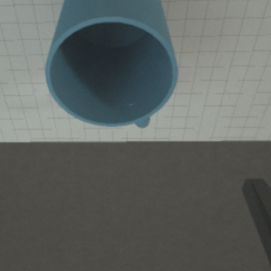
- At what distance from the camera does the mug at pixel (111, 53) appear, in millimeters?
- 297mm
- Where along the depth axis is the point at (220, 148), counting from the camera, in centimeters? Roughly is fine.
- 156cm
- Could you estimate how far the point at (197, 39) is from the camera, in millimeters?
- 308mm
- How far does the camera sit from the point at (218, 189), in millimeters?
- 1787mm
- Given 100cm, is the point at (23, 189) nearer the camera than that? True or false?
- False
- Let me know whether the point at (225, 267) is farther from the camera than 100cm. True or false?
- True
